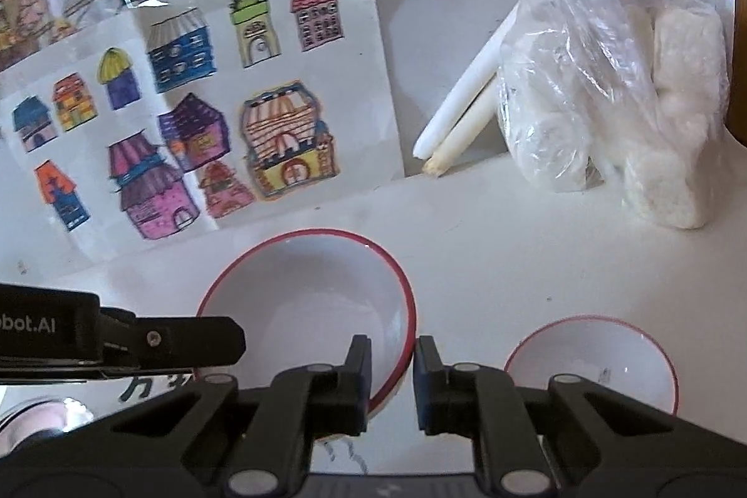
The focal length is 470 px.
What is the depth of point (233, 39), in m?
0.337
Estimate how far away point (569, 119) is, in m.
0.321
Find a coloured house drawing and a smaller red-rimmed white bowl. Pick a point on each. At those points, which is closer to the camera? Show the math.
Coloured house drawing: at (291, 150), depth ~ 40.1 cm
Smaller red-rimmed white bowl: at (306, 291), depth ~ 18.2 cm
Comparison: 18.2 < 40.1
Closer: smaller red-rimmed white bowl
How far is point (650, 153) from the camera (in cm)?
27.4
